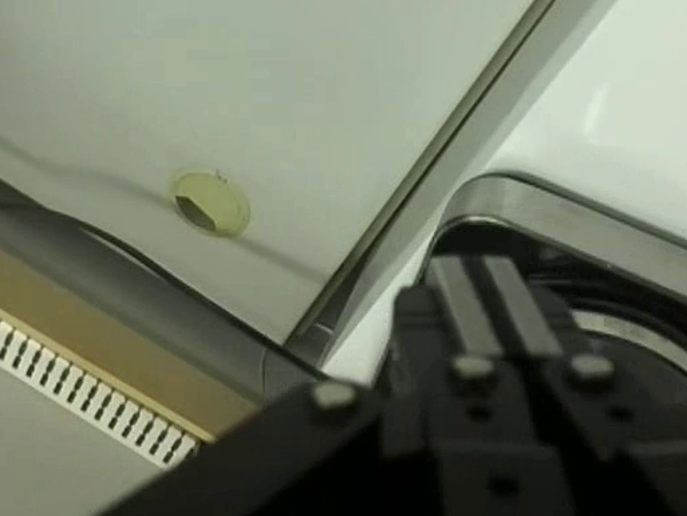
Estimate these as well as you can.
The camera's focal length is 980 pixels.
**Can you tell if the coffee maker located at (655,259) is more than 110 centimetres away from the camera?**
no

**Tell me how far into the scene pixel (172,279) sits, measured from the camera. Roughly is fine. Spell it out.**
ninety-one centimetres

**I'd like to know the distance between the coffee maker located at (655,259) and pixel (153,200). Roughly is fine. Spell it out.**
fifty centimetres

